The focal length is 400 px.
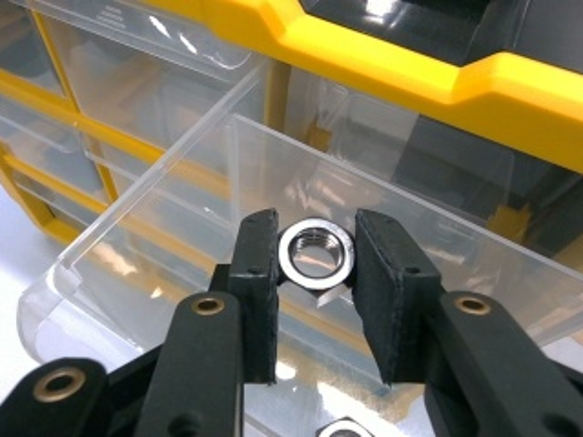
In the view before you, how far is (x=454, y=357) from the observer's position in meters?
0.064

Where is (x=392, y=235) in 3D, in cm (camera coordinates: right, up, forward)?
(2.2, -0.4, 8.7)

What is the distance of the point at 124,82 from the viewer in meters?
0.184

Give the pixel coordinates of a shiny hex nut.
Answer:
(316, 252)

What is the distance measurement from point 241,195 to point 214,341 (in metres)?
0.091

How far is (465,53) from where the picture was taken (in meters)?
0.120

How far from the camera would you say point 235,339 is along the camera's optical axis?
0.201 feet

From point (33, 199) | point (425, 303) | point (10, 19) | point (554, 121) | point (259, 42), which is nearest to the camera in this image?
point (425, 303)

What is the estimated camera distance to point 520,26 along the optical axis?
118mm

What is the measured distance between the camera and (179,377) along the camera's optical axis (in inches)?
2.12

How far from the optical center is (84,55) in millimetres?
182

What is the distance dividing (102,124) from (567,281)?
22.2 centimetres

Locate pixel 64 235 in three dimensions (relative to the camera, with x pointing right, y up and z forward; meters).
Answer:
(-0.227, -0.017, 0.390)

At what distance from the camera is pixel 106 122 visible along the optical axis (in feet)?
0.705

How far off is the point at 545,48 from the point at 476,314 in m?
0.086

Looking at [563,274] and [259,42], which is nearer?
[563,274]

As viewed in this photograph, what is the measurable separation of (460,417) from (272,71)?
4.51 inches

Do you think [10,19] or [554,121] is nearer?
[554,121]
